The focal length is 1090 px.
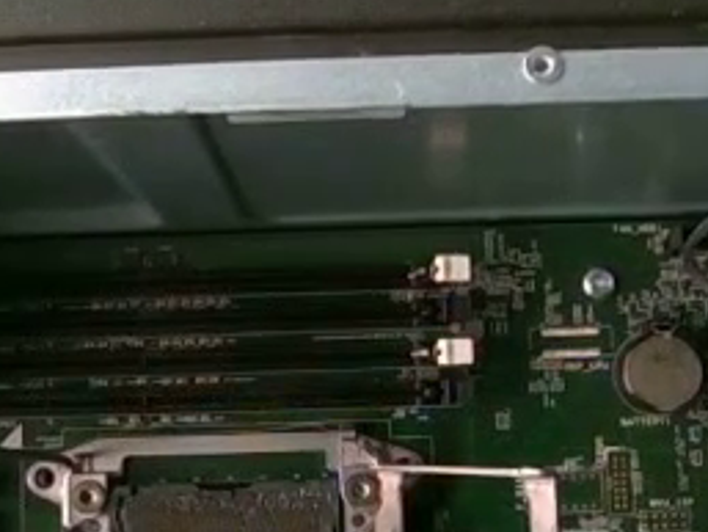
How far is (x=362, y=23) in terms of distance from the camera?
141 mm

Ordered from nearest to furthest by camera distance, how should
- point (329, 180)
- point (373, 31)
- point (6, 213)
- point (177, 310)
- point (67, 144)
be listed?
point (373, 31) → point (67, 144) → point (329, 180) → point (6, 213) → point (177, 310)

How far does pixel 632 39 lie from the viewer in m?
0.14

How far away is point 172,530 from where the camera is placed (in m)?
0.28

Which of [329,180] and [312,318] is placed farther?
[312,318]

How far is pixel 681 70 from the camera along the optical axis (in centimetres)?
14.2

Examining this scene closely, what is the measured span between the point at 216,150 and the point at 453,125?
0.150 feet

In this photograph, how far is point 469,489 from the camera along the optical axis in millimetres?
282

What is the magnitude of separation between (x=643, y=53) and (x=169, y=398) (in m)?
0.18

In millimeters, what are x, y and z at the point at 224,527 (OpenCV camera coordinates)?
(-33, 67, 277)

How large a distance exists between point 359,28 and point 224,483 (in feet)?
0.55

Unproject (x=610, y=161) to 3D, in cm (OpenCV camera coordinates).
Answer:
(5.2, -2.1, 22.4)

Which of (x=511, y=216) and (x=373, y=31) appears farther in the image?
(x=511, y=216)

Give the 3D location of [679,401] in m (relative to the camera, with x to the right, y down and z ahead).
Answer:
(0.083, 0.035, 0.278)

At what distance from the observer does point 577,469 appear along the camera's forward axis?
282 mm

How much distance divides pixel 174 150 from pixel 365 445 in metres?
0.11

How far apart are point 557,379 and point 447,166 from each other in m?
0.09

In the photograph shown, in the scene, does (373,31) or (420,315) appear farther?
(420,315)

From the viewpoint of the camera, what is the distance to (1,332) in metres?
0.29

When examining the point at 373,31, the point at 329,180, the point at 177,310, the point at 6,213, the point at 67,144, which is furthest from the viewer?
the point at 177,310

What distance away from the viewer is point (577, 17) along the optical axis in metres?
0.14

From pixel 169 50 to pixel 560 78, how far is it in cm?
5.1

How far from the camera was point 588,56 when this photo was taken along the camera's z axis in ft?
0.46
